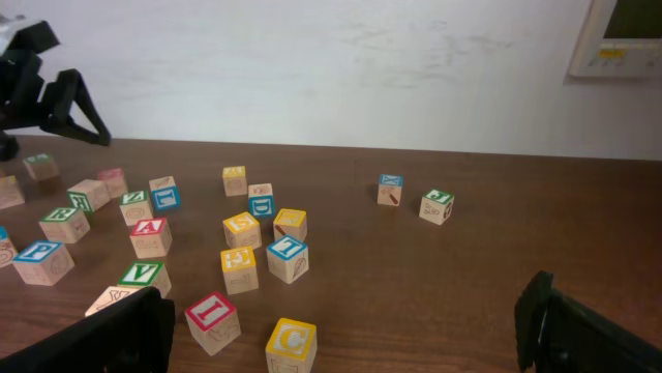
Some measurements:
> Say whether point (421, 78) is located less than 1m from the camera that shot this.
Yes
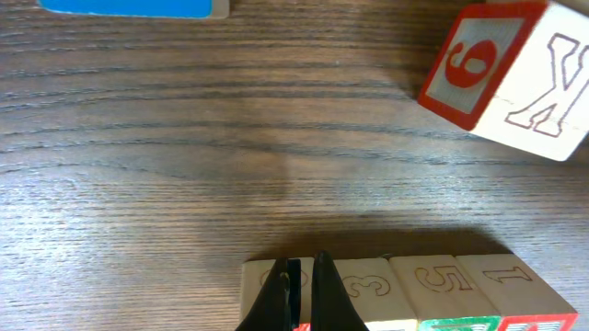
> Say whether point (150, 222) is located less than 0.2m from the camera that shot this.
Yes
